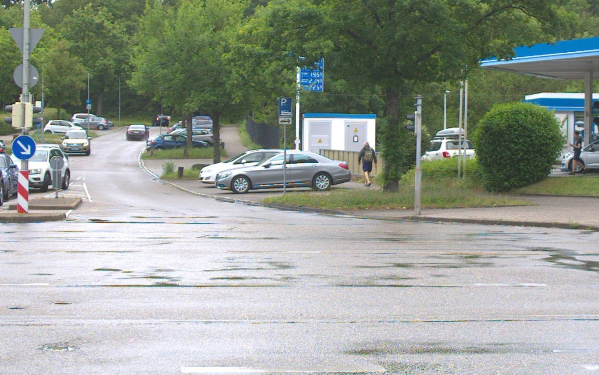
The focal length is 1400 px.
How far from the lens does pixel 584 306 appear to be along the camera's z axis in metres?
15.2

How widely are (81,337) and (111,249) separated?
11.0 m

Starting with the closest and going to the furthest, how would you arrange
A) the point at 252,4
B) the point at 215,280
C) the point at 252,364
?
the point at 252,364 < the point at 215,280 < the point at 252,4

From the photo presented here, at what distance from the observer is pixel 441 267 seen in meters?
20.1

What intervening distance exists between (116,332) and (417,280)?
21.3 ft

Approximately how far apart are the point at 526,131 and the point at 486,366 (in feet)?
113

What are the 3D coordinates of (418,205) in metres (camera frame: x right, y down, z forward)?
(3.35, 0.50, 39.29)

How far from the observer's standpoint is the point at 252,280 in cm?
1794

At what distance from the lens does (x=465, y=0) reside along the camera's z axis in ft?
122

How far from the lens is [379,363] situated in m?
10.8

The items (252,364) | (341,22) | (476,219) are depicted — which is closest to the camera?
(252,364)

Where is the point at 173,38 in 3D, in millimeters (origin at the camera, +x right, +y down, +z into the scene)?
(-5999, -7043, 66258)

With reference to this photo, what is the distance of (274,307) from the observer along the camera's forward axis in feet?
48.9

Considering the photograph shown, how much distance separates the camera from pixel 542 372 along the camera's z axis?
10.5 metres

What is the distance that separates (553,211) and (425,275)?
18.9 m

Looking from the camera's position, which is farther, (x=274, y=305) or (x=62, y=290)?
(x=62, y=290)

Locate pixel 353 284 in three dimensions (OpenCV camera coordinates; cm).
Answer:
(67, 120, 1739)

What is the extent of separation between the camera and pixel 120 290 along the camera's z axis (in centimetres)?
1683

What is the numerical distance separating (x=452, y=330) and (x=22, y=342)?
383 cm

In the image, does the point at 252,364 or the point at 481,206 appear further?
the point at 481,206

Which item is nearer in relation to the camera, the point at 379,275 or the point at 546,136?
the point at 379,275

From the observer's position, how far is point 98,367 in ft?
34.6

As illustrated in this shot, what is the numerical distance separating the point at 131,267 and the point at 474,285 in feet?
16.2
